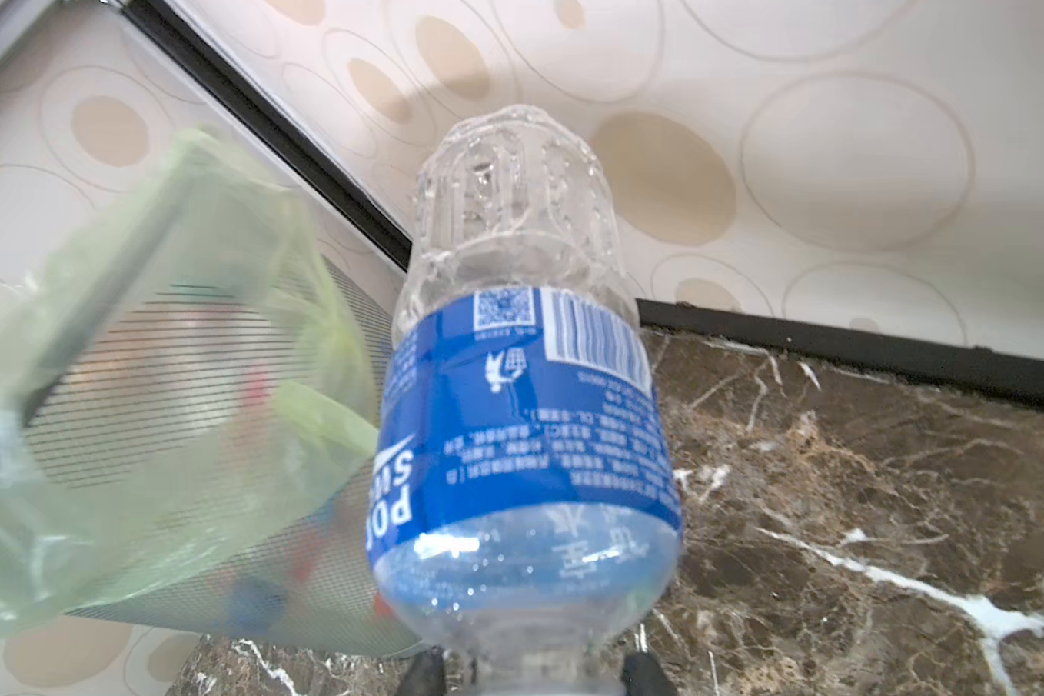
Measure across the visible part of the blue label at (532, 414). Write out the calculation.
Actual span ≈ 5.2 cm
Opposite edges: (381, 430), (655, 402)
Span in the image = √((655 − 381)² + (430 − 402)²) = 275 px
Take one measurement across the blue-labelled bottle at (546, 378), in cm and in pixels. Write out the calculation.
Actual span ≈ 5.4 cm
Opposite edges: (383, 414), (647, 356)
Span in the image = √((647 − 383)² + (414 − 356)²) = 270 px
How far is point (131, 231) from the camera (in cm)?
19.2
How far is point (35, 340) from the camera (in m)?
0.17
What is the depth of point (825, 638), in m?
0.25
